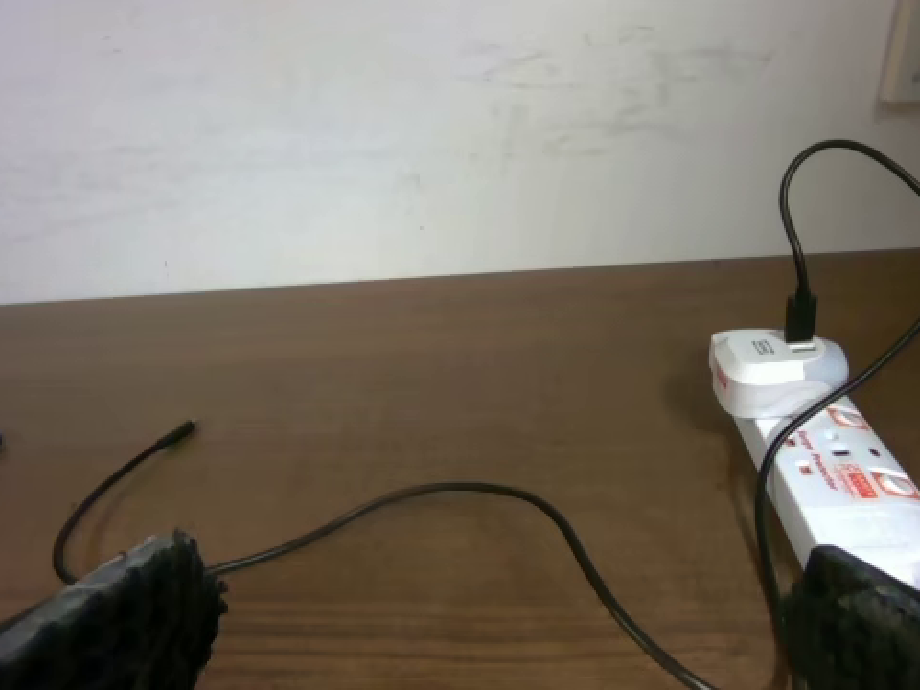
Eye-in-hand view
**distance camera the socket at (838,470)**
31.3 cm

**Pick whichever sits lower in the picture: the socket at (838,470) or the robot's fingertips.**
The robot's fingertips

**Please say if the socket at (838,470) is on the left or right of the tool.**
Right

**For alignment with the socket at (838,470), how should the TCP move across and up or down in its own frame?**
Right by 16.7 cm / down by 11.8 cm

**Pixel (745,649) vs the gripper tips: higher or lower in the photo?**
Lower

